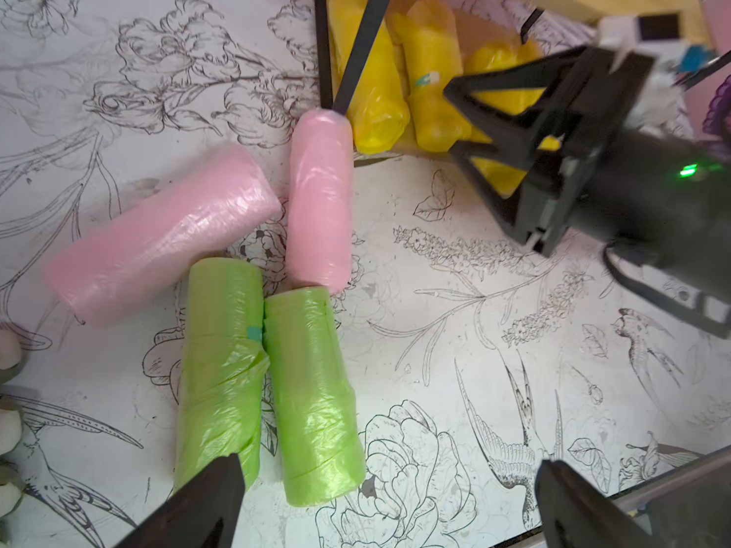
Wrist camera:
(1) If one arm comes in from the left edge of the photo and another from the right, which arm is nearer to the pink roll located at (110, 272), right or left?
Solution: left
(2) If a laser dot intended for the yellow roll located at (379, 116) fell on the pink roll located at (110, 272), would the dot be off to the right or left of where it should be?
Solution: left
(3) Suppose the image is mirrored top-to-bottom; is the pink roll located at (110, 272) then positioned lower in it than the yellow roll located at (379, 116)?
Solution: no
